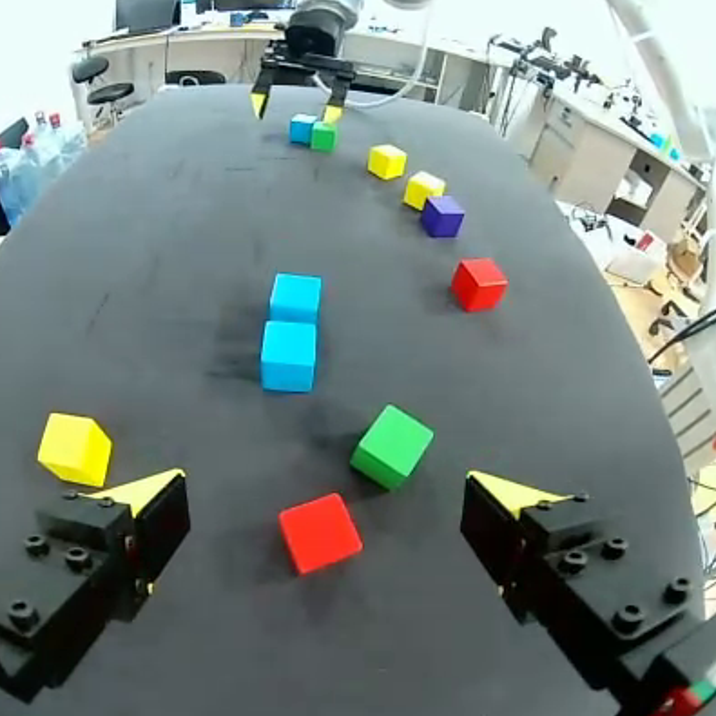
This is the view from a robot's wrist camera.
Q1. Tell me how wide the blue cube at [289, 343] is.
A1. approximately 3 cm

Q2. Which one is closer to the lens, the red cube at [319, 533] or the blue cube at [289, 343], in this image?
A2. the red cube

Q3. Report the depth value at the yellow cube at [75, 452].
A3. approximately 16 cm

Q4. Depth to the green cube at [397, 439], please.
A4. approximately 19 cm

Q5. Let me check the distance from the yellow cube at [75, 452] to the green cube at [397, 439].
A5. approximately 17 cm

